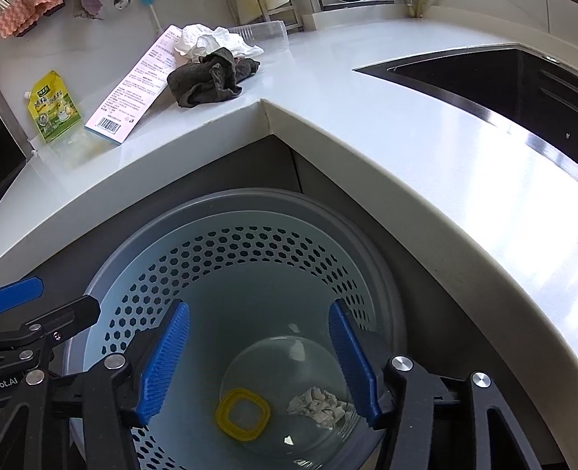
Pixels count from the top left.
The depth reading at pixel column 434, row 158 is 126 mm.
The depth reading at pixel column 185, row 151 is 228 mm.
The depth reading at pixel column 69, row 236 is 215 mm.
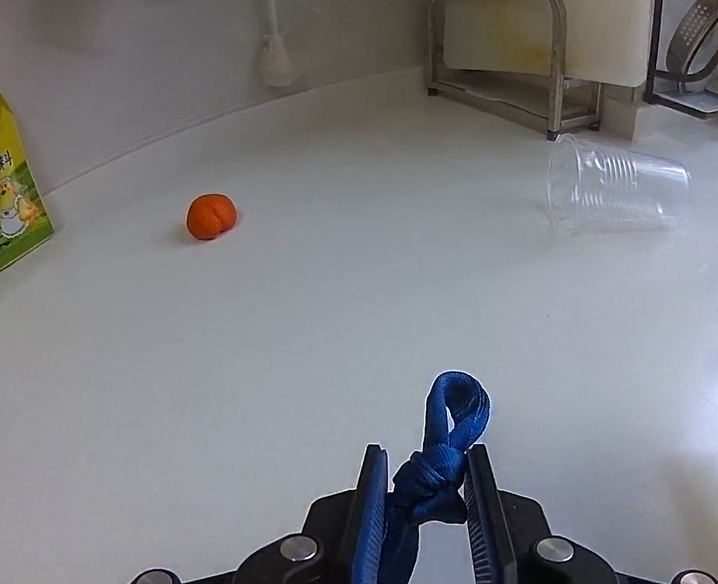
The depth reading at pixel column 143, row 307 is 299 mm.
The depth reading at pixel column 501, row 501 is 86 mm.
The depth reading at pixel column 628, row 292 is 249 mm.
